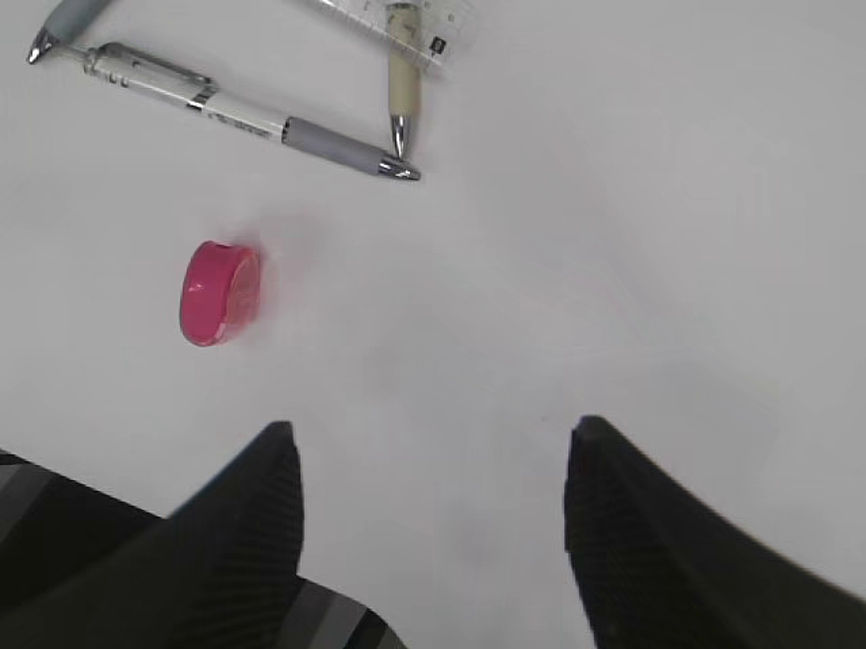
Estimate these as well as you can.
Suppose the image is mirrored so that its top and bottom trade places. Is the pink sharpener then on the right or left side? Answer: Left
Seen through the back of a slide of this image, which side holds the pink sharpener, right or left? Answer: Right
